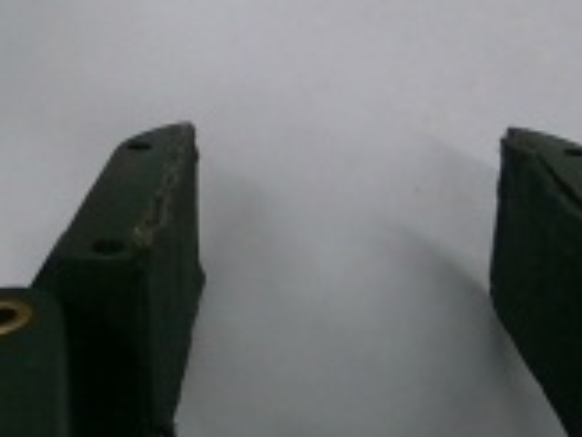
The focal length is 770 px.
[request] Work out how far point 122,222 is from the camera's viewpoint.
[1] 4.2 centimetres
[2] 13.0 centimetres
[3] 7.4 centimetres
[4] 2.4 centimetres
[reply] 3
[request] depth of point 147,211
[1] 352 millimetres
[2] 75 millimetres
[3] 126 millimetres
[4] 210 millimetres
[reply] 2
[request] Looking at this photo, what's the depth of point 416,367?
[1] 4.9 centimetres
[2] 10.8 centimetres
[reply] 2
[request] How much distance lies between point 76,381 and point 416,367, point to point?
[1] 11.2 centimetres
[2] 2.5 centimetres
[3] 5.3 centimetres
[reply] 3
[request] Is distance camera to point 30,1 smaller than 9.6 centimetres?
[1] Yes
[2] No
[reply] 2
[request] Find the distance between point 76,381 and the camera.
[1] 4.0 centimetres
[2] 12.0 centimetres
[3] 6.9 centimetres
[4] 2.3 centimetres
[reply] 3
